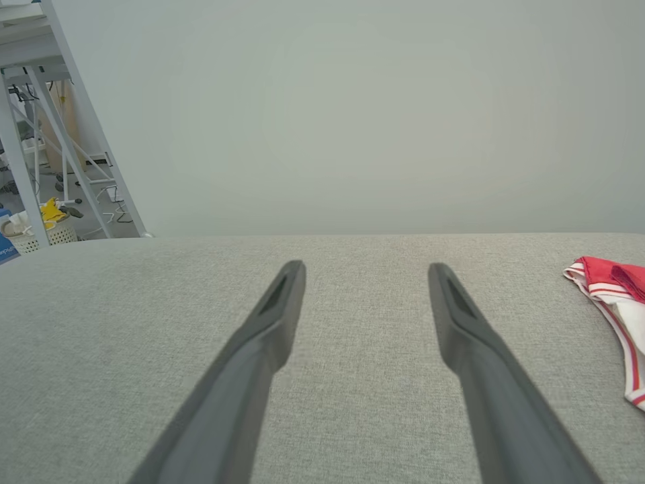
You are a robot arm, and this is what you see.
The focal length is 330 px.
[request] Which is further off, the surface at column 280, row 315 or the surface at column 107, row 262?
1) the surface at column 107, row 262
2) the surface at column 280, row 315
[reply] 1
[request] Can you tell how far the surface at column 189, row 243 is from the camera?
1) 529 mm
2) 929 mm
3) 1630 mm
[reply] 1
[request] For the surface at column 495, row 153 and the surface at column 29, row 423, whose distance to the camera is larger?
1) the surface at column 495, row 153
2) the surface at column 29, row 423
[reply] 1
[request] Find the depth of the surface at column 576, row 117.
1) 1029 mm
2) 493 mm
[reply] 2
